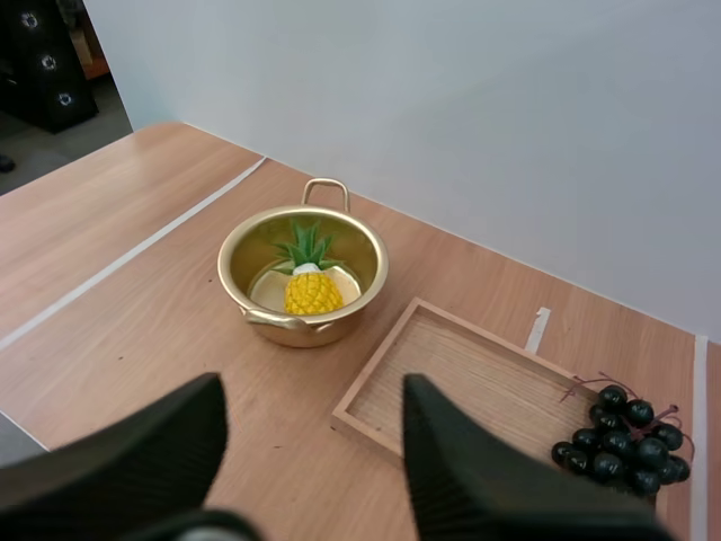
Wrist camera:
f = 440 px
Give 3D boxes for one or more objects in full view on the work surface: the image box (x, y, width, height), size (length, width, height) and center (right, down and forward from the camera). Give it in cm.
1. gold metal pot: [217, 178, 172, 169]; [16.5, 15.8, 9.3]; [-5.7, 0.4, 44.7] cm

